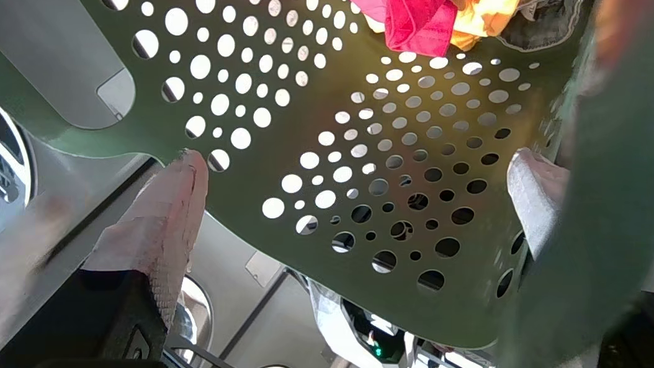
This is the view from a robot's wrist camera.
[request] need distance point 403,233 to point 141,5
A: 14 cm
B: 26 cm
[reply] B
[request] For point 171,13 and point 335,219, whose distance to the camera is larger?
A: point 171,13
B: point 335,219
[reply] B
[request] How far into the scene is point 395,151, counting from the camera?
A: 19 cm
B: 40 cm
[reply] B
